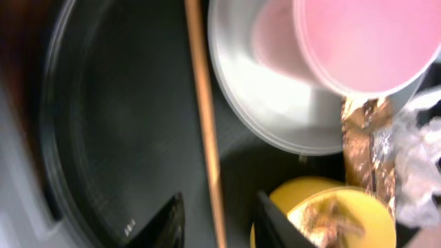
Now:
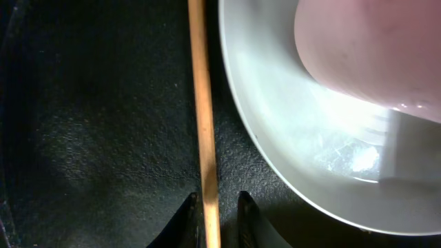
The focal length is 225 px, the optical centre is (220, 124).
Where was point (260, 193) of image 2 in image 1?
[238, 141]
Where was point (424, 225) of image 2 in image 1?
[327, 148]
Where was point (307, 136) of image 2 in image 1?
[263, 104]
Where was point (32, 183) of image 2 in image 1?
[100, 144]
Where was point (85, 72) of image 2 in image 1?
[131, 73]
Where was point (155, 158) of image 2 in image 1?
[174, 123]
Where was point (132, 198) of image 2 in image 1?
[162, 149]
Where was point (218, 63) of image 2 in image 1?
[209, 64]
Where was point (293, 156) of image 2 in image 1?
[255, 115]
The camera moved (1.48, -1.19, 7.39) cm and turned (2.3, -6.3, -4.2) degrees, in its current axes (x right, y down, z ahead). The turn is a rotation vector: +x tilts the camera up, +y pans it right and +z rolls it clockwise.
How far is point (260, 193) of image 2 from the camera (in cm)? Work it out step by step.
Same point in image 1: (238, 141)
Lens distortion: small
Corrected for the turn = (238, 141) rotated by (-2.3, 6.3, 4.2) degrees = (262, 153)
Parallax in y = 153 - 193 = -40 px
Pixels from centre = 153 - 124 = 29 px
Depth = (focal length * move down - pixels from centre * move ahead) / parallax = (225 * (-1.19) - 29 * 7.39) / (-40) = (-267.75 - 214.31) / (-40) = -482.06 / (-40) = 12.1 cm
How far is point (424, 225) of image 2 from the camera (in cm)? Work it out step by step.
Same point in image 1: (327, 148)
Lens distortion: small
Corrected for the turn = (327, 148) rotated by (-2.3, 6.3, 4.2) degrees = (357, 168)
Parallax in x = 357 - 424 = -67 px
Pixels from centre = 357 - 220 = 137 px
Depth = (focal length * move right - pixels from centre * move ahead) / parallax = (225 * 1.48 - 137 * 7.39) / (-67) = (333 - 1012.43) / (-67) = -679.43 / (-67) = 10.1 cm
